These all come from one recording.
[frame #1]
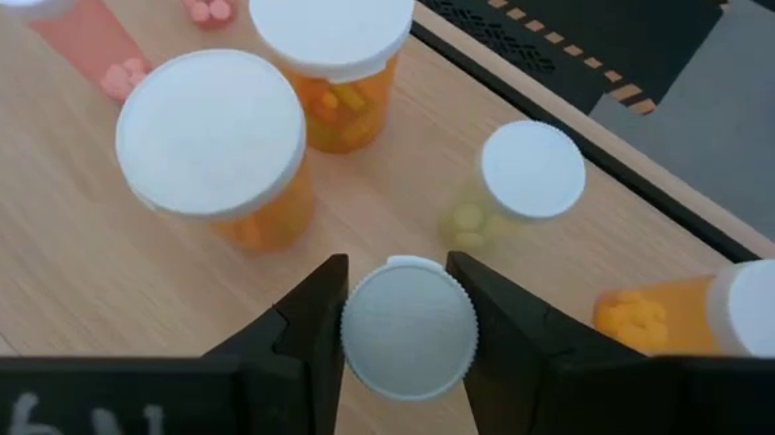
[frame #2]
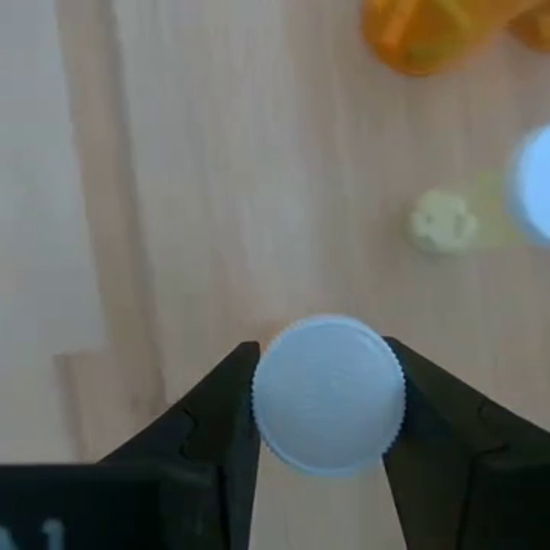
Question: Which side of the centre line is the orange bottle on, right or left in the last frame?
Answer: Right.

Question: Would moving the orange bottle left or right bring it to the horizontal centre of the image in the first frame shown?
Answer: Left.

